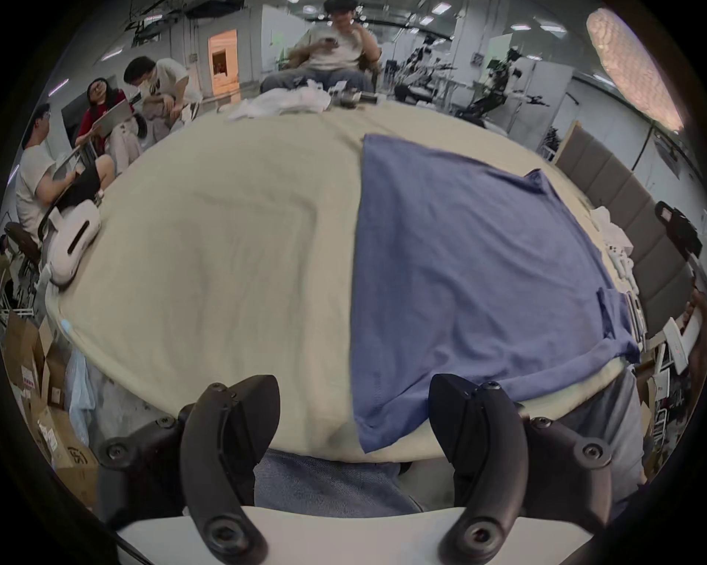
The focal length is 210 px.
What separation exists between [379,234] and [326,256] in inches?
2.46

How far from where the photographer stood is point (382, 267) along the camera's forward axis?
0.645 feet

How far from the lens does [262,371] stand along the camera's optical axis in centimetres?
13.8

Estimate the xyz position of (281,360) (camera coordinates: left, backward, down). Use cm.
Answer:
(5.4, -14.5, 5.9)

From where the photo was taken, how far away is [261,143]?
0.339 m

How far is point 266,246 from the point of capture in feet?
0.654

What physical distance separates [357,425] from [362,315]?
8.5 cm

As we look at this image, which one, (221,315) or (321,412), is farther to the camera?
(221,315)

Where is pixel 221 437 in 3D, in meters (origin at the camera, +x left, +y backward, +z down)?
(0.042, -0.046, 0.049)

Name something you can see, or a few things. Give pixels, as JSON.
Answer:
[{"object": "white headset", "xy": [71, 243]}]

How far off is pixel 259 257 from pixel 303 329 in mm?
87

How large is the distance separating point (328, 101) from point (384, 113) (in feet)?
0.618

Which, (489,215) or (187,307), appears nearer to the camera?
(187,307)

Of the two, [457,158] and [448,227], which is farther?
[457,158]

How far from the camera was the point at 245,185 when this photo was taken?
255mm

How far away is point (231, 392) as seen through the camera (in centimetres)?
7.0

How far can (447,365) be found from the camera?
0.502 feet

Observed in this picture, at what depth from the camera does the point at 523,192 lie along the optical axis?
36.4 centimetres
